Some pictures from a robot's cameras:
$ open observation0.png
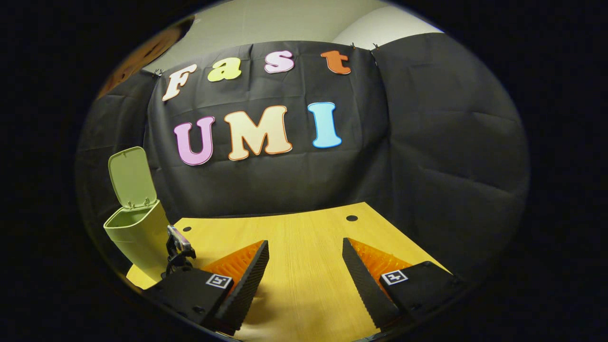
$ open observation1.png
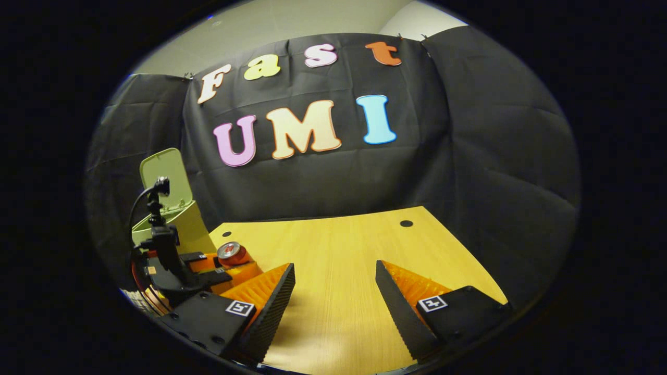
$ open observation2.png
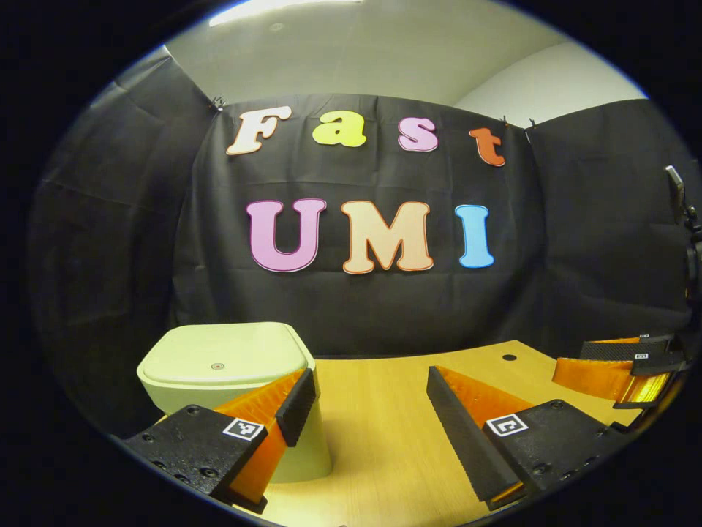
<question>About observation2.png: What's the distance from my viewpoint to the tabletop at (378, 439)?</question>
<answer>32.7 centimeters</answer>
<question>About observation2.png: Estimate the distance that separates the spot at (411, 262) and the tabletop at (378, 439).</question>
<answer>66.2 centimeters</answer>
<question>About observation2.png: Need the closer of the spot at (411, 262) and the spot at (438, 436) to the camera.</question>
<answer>the spot at (438, 436)</answer>
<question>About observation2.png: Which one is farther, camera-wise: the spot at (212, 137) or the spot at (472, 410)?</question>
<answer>the spot at (212, 137)</answer>
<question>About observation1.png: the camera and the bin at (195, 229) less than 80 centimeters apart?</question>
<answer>yes</answer>
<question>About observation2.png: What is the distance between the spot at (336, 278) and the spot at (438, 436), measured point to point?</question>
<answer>63.9 centimeters</answer>
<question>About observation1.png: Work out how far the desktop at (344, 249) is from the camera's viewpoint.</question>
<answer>53.2 centimeters</answer>
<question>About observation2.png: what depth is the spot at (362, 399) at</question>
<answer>48.2 centimeters</answer>
